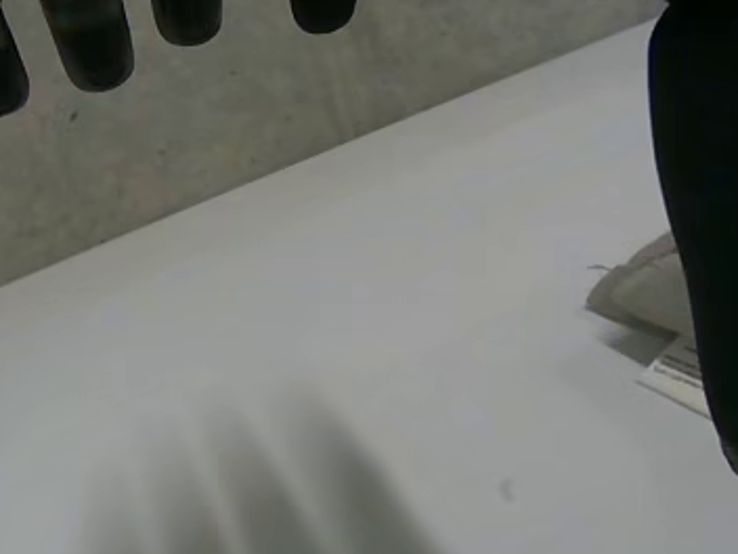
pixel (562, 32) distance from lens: 0.766 m
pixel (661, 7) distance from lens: 0.799 m
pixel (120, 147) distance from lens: 0.650 m
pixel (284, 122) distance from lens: 0.693 m
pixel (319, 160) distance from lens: 0.696 m
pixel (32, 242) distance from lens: 0.641 m
